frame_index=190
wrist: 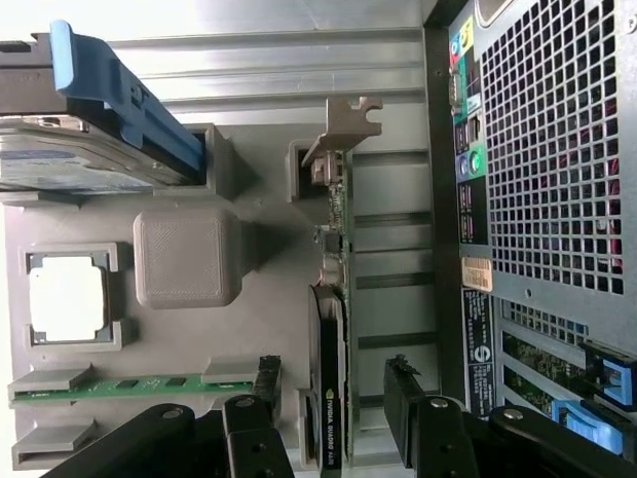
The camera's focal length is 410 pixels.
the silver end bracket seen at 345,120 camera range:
0.14 meters
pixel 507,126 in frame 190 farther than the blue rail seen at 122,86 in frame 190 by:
0.07 meters
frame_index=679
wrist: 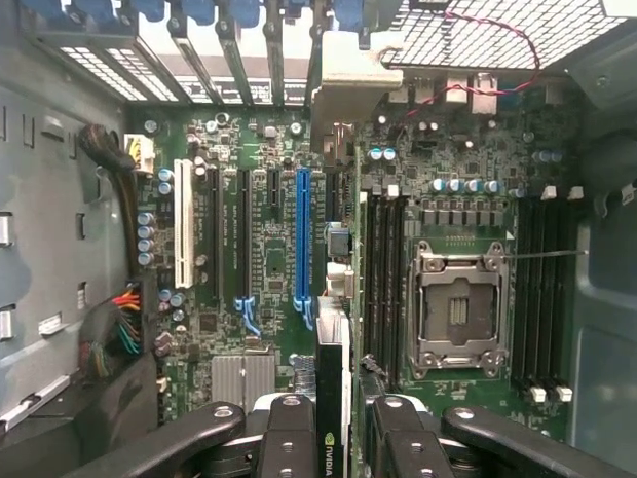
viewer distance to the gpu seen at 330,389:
0.12 meters
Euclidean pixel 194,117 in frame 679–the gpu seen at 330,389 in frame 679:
0.22 meters
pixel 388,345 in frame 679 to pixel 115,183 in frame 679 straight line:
0.22 meters
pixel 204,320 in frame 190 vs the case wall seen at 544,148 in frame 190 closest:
the case wall seen at 544,148 in frame 190
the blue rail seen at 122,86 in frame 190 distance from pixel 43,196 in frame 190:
0.14 meters
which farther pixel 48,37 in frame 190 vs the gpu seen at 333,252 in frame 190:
the gpu seen at 333,252 in frame 190
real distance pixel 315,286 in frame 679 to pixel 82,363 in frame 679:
0.15 meters
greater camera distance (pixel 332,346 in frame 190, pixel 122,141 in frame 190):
pixel 332,346 in frame 190
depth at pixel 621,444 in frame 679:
0.26 meters
